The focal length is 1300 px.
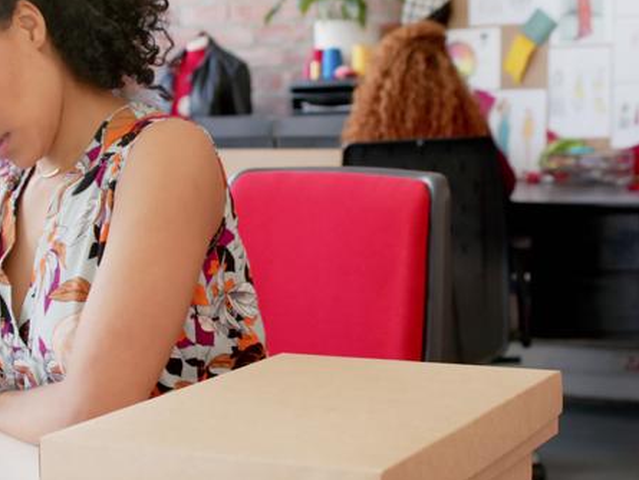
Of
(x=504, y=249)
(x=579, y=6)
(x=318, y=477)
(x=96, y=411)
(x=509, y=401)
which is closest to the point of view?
(x=318, y=477)

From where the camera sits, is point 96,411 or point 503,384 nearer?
point 503,384

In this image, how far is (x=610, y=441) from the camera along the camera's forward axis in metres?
3.91

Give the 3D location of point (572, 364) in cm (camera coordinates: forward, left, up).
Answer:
(452, -86, -42)

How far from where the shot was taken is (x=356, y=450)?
0.77 meters

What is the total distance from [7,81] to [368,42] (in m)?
3.27

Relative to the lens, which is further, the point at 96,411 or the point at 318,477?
the point at 96,411

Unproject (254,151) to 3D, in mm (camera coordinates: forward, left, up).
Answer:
(4356, 217, 295)

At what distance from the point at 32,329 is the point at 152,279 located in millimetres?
229

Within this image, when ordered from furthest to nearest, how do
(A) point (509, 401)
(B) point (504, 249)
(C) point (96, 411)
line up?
(B) point (504, 249), (C) point (96, 411), (A) point (509, 401)

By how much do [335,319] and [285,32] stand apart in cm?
333

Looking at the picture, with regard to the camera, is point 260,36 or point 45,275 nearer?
point 45,275

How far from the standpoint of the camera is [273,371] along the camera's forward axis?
1.03 m

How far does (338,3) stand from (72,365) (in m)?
3.54

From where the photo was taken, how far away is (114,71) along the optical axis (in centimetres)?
155

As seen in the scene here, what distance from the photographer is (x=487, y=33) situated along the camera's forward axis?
4.54 meters

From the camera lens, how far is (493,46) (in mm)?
4538

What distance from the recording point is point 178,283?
136cm

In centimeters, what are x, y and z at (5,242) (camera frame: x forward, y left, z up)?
(157, 38, 0)

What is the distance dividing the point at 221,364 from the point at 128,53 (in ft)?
1.27

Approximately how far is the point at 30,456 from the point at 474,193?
214 cm

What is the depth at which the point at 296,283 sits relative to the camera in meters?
1.73

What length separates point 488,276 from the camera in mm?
3332
